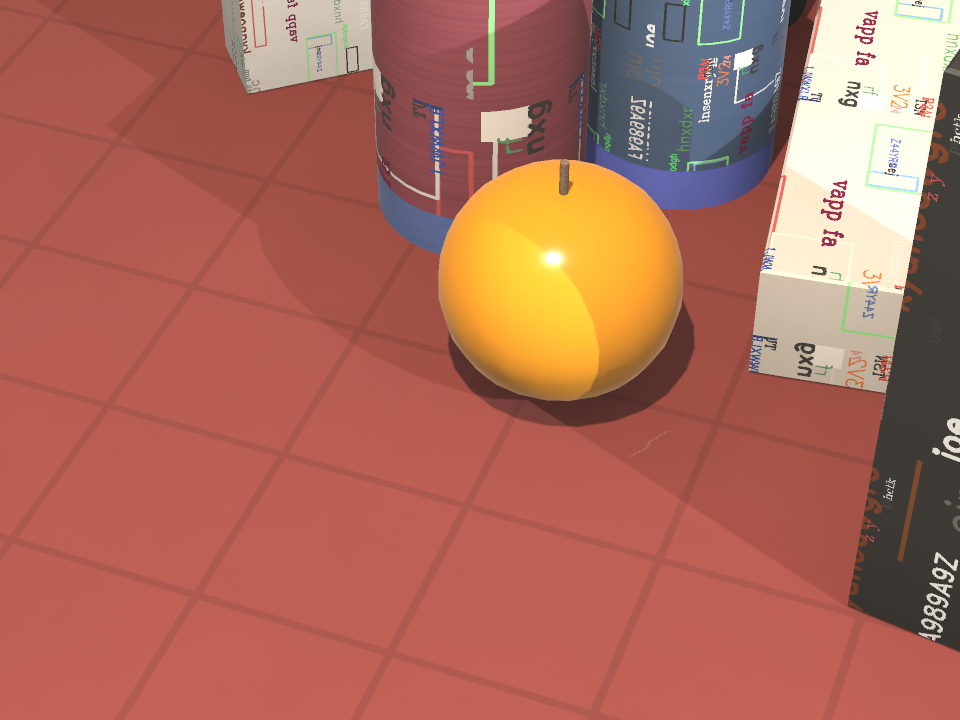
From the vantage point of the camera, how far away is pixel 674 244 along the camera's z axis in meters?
0.586

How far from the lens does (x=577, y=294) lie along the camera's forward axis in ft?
1.848

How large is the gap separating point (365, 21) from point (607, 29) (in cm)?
10.2

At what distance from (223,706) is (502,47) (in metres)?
0.195

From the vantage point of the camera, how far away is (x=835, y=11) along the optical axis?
0.677m

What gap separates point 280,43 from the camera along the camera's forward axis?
0.699 meters

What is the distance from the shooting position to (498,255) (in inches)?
22.39

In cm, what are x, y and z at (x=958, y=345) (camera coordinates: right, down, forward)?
(10.5, -0.3, 48.0)

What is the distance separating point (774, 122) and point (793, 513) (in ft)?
0.480

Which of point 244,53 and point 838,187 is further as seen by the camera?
point 244,53

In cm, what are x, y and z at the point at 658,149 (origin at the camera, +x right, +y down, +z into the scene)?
(5.3, -6.3, 65.2)

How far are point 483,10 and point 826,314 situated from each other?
0.407 ft

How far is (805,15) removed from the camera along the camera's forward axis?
0.742 m

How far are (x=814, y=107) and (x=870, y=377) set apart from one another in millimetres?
87

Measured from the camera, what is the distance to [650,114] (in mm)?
644

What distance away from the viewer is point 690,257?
25.61 inches

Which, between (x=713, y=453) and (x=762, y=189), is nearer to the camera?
(x=713, y=453)

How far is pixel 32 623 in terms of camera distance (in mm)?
548

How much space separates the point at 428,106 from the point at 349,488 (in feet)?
0.369

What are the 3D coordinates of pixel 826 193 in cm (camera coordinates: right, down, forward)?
(9.7, -4.7, 61.2)
